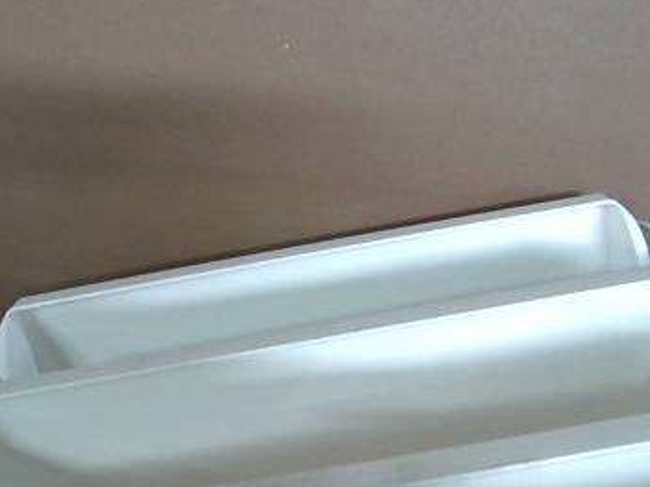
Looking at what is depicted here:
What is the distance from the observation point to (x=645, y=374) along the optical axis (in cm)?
24.9

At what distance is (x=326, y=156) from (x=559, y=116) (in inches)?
3.79

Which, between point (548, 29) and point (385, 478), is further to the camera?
point (548, 29)

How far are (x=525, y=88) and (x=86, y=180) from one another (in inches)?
7.21

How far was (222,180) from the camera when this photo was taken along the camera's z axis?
0.306 metres

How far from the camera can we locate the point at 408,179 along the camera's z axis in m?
0.312

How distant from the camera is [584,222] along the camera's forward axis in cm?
30.3

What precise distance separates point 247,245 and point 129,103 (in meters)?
0.076

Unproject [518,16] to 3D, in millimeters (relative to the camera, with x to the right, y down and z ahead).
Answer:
(74, -88, 294)

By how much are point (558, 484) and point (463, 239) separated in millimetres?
137

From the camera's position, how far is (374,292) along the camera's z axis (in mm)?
306

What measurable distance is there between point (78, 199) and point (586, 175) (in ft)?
0.701

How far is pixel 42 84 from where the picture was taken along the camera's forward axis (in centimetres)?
28.7

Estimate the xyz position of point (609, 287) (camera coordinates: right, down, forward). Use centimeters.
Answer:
(9.1, 1.4, 24.1)

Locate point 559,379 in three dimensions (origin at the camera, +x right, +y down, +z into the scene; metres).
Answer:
(0.079, 0.046, 0.249)

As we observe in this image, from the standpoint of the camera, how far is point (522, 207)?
1.018 ft

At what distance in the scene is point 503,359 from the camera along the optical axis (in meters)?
0.246

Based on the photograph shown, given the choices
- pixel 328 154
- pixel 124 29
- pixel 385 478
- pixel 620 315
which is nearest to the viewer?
pixel 385 478

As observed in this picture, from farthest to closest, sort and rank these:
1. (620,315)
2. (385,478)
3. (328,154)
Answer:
(328,154), (620,315), (385,478)

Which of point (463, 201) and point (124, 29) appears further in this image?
point (463, 201)

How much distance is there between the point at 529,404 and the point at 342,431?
6.4cm

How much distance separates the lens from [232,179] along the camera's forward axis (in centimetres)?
30.6

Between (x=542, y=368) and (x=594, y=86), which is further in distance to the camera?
(x=594, y=86)
